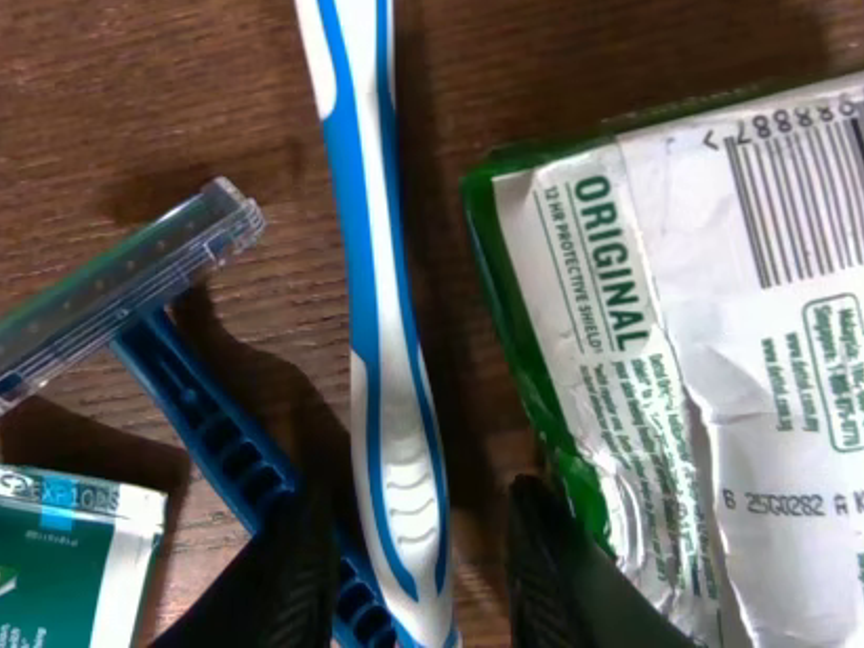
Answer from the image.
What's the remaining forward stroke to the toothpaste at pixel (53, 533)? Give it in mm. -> 6 mm
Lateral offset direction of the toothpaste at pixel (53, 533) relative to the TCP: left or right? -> left
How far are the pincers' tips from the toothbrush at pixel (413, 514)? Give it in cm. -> 0.3 cm
